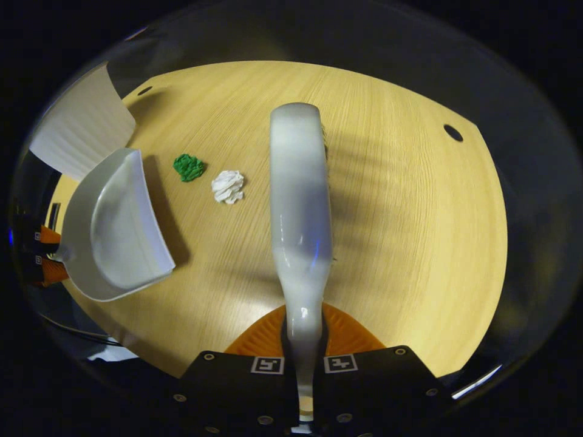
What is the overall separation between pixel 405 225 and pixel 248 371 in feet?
0.669

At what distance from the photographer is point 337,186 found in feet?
0.678

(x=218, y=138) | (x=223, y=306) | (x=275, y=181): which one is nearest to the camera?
(x=275, y=181)

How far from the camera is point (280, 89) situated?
26.6 centimetres

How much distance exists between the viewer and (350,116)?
0.790ft

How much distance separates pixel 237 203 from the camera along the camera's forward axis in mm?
206

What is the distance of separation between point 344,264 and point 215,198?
15.6cm

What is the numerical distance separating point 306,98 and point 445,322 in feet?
1.293

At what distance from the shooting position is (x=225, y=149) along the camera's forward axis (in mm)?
230

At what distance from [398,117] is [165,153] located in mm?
356

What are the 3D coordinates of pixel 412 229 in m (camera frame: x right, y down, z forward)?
(0.131, 0.010, 0.189)

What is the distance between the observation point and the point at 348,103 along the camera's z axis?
25.1 cm

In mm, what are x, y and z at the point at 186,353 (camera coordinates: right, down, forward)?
(-124, 173, 155)

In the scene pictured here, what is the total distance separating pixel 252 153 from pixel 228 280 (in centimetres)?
16.4

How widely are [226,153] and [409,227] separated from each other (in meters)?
0.232

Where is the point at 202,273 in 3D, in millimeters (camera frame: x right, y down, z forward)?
(-92, 62, 184)

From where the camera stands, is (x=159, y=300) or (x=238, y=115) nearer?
(x=159, y=300)

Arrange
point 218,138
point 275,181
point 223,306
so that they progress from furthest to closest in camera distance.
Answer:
point 218,138 > point 223,306 > point 275,181

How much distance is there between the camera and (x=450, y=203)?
7.76 inches

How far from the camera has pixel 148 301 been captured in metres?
0.175

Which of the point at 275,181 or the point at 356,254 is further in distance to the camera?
the point at 356,254

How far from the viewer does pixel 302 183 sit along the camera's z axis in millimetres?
101
